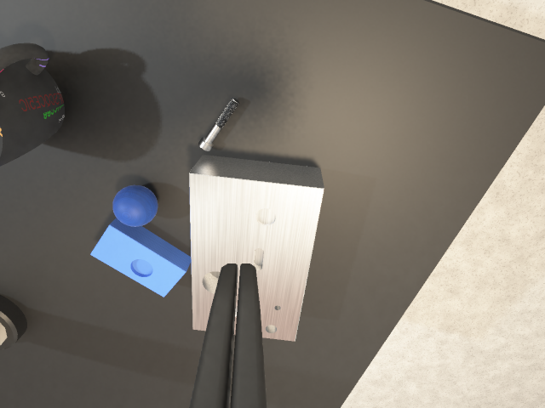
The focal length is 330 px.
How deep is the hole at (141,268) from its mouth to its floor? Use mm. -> 4
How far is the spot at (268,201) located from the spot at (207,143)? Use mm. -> 77
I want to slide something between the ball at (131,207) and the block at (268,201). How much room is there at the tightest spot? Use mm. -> 40
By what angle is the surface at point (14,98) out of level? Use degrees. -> 89
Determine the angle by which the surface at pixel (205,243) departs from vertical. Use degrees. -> 90
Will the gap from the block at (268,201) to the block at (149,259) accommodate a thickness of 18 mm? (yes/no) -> no
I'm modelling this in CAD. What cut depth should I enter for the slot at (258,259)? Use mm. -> 8
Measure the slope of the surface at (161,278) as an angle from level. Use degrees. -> 0
